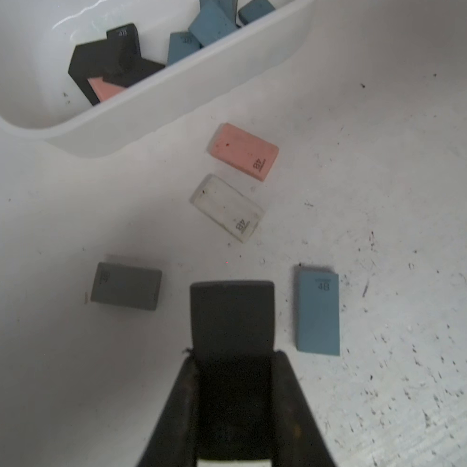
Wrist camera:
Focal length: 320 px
Determine the physical width of the pink eraser at (244, 150).
A. 1.0 inches
B. 1.7 inches
C. 4.9 inches
D. 2.9 inches
A. 1.0 inches
Find which of the black eraser at (232, 317) and the pink eraser at (244, 150) lies farther from the camera.
A. the pink eraser
B. the black eraser
A. the pink eraser
How much distance separates the camera from the storage box?
A. 19.1 inches
B. 9.0 inches
B. 9.0 inches
